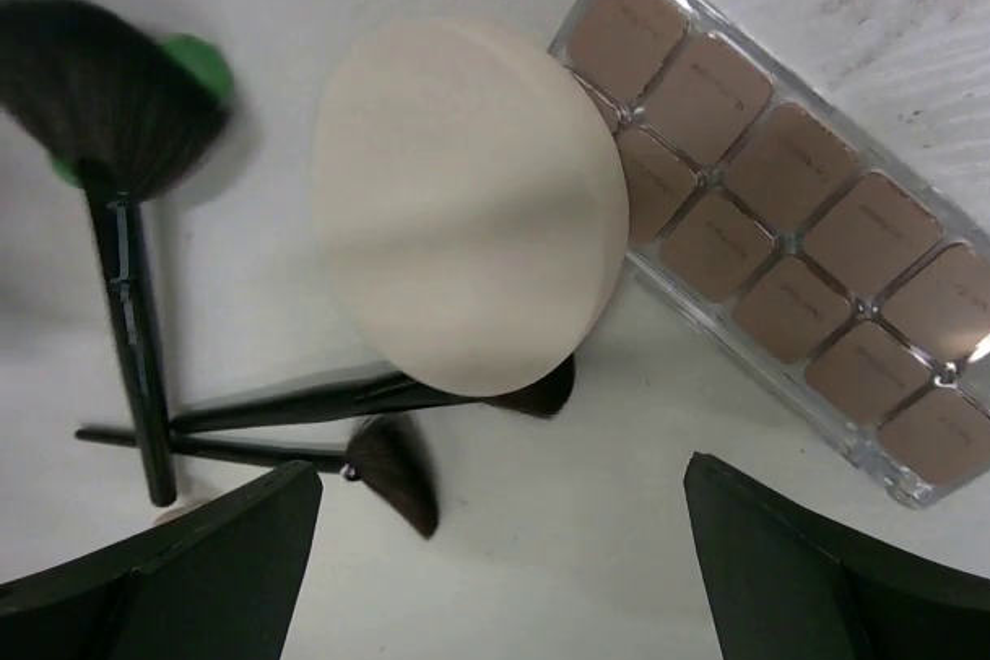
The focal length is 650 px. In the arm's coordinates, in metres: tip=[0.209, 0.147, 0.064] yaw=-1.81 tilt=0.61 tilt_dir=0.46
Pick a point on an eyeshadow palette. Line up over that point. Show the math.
Eyeshadow palette: pixel (792, 238)
Where the gripper would land: (560, 405)
Gap right in the image ≈ 0.053 m
Gap up in the image ≈ 0.052 m
Image right, in the arm's axes = (cos(yaw), sin(yaw)) = (cos(-1.81), sin(-1.81)) = (-0.237, -0.972)
Image up, in the arm's axes = (-sin(yaw), cos(yaw)) = (0.972, -0.237)
Move = gap right * image right + gap up * image up = 0.053 * (-0.237, -0.972) + 0.052 * (0.972, -0.237) = (0.038, -0.064) m
Target = tip + move = (0.209, 0.147) + (0.038, -0.064) = (0.247, 0.083) m
Length of the move = sqrt(0.038^2 + (-0.064)^2) = 0.074 m
Lined up already (within 0.02 m)? 0.074 >= 0.02, so no
